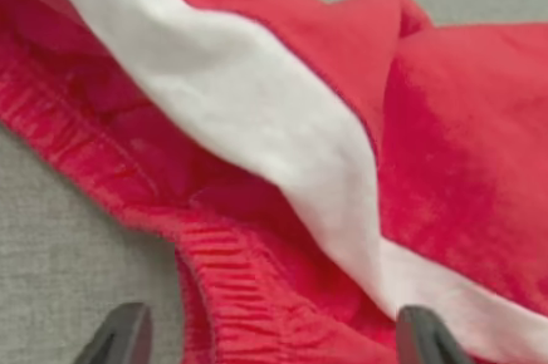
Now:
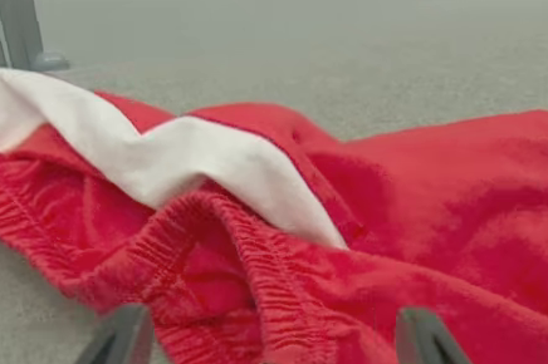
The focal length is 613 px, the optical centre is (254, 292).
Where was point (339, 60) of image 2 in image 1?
out of view
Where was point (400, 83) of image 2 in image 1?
out of view
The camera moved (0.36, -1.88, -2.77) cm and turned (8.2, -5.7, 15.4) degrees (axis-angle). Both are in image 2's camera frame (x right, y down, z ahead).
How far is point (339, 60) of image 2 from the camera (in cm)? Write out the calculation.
Match in image 1: out of view, so can't triangulate
Depth ≈ 35.4 cm
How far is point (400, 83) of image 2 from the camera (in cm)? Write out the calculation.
Match in image 1: out of view, so can't triangulate
Depth ≈ 33.2 cm
